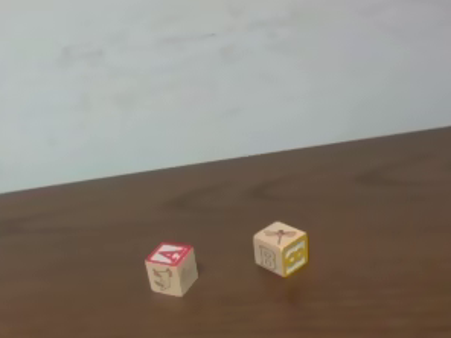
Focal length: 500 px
Question: Not the length, the width: how wide is the block at (281, 244)? Round it. Spell it out.
Answer: five centimetres

Question: Please tell me the depth of the block at (281, 244) as seen from the camera. Round it. Spell it out.
Answer: thirty-eight centimetres

